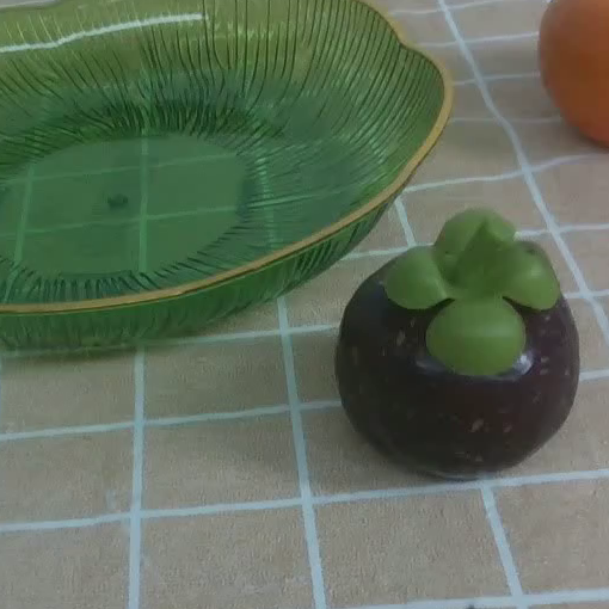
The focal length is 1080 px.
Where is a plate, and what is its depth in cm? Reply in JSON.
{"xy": [105, 161], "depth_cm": 45.4}
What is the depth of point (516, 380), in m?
0.264
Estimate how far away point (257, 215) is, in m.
0.406
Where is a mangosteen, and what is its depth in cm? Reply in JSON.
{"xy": [460, 340], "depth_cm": 26.1}
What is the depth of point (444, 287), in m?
0.266
